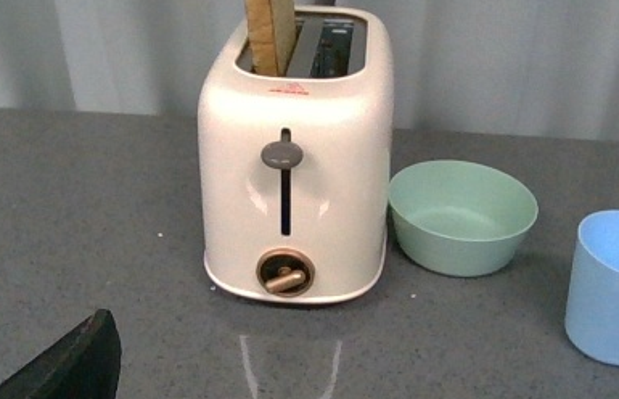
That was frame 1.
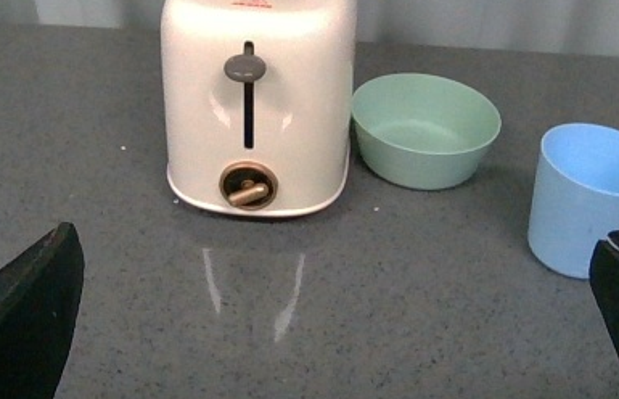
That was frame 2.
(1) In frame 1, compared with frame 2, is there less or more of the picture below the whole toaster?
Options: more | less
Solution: less
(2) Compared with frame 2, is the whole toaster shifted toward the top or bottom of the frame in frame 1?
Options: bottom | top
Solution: bottom
